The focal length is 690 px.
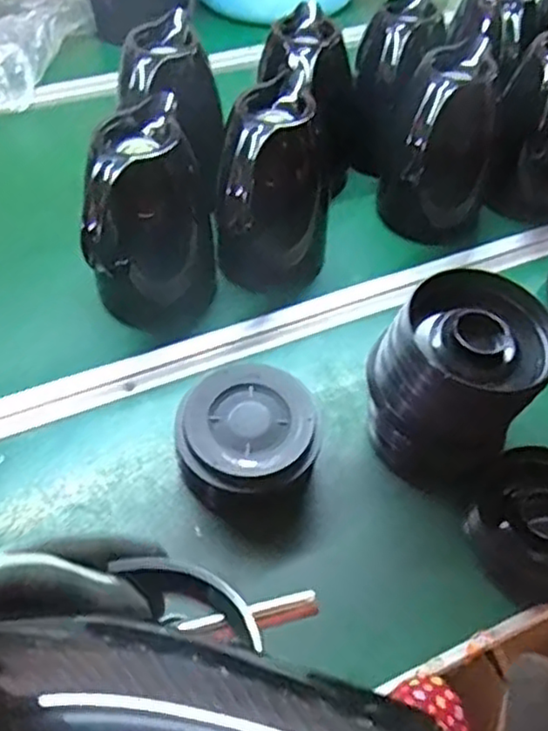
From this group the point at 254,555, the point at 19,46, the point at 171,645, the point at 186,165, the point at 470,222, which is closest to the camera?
the point at 171,645

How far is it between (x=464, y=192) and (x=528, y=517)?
39.2cm

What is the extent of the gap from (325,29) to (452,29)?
214mm

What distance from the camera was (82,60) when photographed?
1102 mm

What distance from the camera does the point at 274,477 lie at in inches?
22.37

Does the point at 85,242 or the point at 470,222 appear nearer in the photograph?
the point at 85,242

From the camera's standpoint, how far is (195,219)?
71.3cm

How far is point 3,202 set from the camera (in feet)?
2.85

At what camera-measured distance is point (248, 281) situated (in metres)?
0.77

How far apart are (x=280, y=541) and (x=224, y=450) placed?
0.318 ft

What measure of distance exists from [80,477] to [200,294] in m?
0.24

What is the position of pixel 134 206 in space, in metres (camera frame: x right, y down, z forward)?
(-0.138, -0.157, 0.680)

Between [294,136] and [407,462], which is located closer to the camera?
[407,462]

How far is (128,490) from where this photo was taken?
617 mm

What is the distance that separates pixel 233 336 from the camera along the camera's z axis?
2.358 feet

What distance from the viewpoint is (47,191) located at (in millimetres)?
870

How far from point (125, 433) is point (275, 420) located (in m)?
0.15

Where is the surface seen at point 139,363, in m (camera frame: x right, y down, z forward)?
(-0.134, -0.002, 0.698)

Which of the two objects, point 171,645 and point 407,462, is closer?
point 171,645

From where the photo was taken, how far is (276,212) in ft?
2.42

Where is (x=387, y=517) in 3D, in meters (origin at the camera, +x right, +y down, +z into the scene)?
(0.101, 0.135, 0.625)

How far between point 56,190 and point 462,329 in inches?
22.23

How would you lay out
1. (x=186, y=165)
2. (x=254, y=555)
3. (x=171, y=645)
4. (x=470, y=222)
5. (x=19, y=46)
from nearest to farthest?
1. (x=171, y=645)
2. (x=254, y=555)
3. (x=186, y=165)
4. (x=470, y=222)
5. (x=19, y=46)
